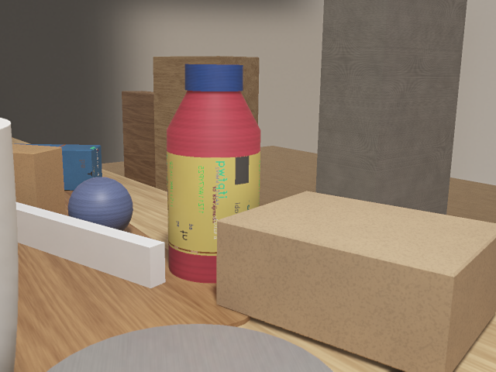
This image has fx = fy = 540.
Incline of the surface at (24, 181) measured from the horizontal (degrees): 90
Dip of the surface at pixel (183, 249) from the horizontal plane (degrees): 89
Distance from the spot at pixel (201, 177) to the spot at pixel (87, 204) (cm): 9.4
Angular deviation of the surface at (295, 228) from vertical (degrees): 90
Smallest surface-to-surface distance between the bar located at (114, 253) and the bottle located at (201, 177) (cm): 0.9
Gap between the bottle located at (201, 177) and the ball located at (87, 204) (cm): 4.2
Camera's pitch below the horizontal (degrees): 12
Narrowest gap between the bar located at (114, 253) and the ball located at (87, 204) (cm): 0.7
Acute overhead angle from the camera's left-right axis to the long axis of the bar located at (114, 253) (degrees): 36
